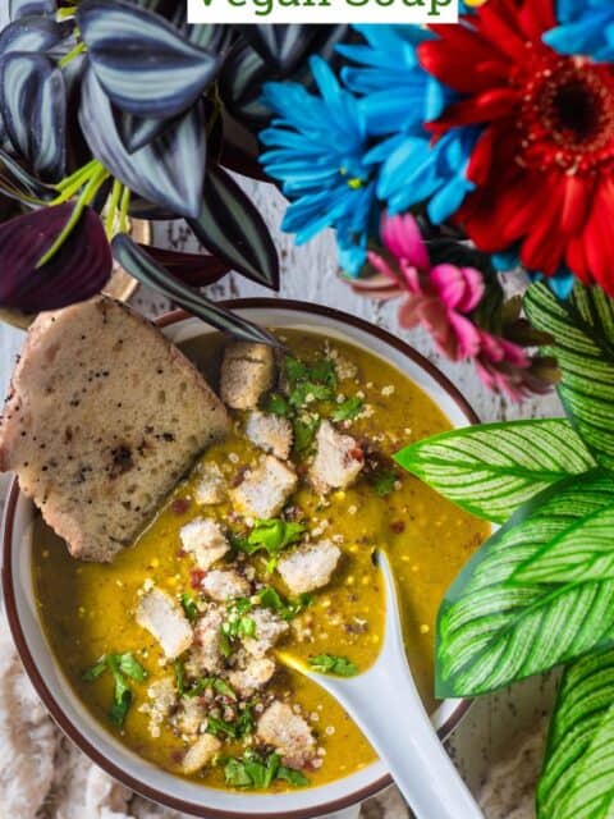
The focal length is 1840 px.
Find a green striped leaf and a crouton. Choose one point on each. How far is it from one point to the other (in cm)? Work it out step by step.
Green striped leaf: pixel (496, 462), depth: about 58.7 cm
Crouton: pixel (164, 622), depth: about 63.8 cm
Offset across the image: about 12.4 cm
Depth offset = 63.8 - 58.7 = 5.1 cm
Straight-line distance = sqrt(offset across the image^2 + depth offset^2) = sqrt(12.4^2 + 5.1^2) = 13.4 cm
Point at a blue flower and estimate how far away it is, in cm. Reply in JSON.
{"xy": [321, 161], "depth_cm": 47.2}
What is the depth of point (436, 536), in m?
0.647
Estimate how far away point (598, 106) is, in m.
0.461
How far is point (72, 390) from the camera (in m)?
0.610
